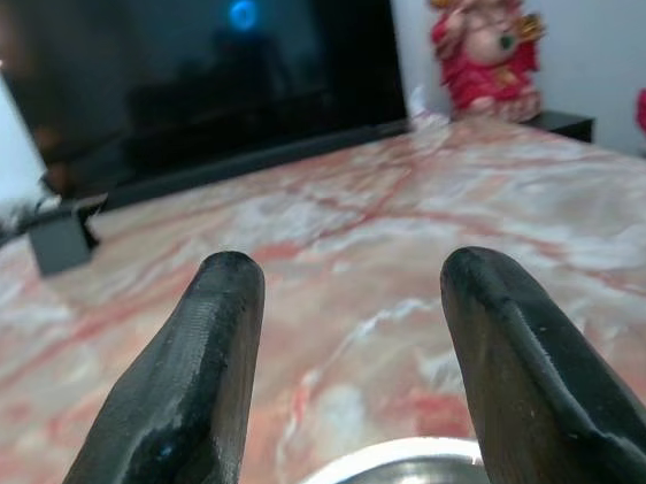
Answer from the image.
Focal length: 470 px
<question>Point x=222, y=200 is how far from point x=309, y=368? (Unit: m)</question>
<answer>0.468m</answer>
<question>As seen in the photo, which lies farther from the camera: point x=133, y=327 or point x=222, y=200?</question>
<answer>Point x=222, y=200</answer>
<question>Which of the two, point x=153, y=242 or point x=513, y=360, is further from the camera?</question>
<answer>Point x=153, y=242</answer>
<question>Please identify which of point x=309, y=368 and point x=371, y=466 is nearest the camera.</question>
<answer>Point x=371, y=466</answer>
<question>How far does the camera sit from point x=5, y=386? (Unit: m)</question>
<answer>0.370m</answer>
